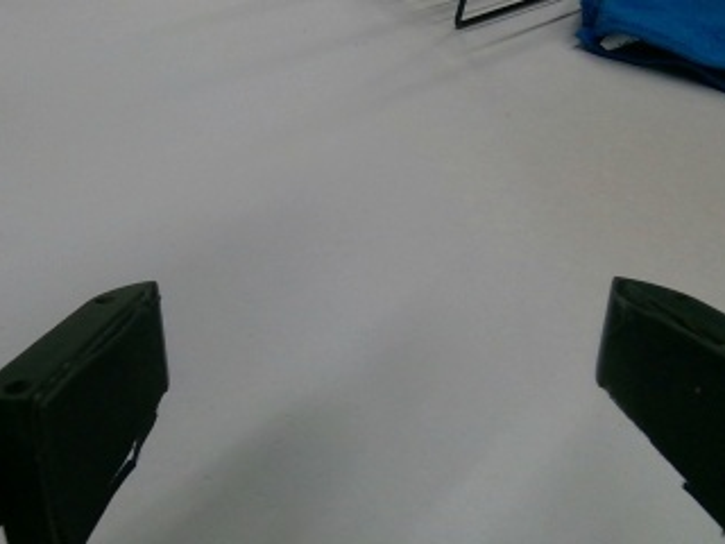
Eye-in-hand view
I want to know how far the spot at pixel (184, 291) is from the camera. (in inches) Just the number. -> 7
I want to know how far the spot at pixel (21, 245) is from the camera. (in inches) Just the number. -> 7
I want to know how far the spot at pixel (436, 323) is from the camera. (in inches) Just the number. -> 7
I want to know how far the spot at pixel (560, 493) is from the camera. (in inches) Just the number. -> 6
